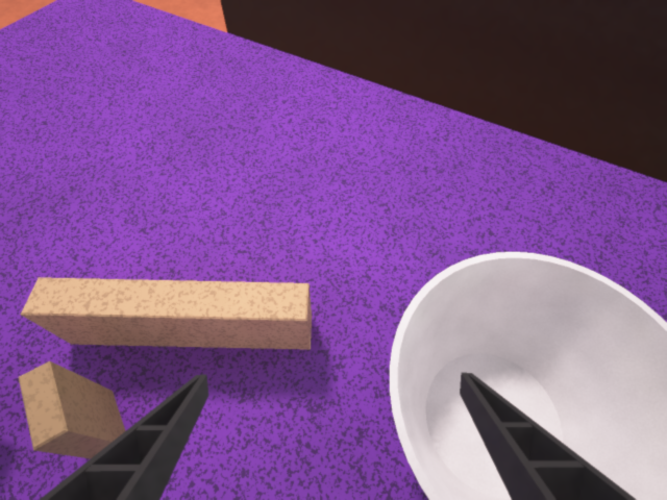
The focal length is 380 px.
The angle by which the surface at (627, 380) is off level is 69°.
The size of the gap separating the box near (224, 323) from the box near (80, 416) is 0.026 m.
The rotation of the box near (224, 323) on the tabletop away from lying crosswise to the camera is 1°.
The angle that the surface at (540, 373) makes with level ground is 63°.
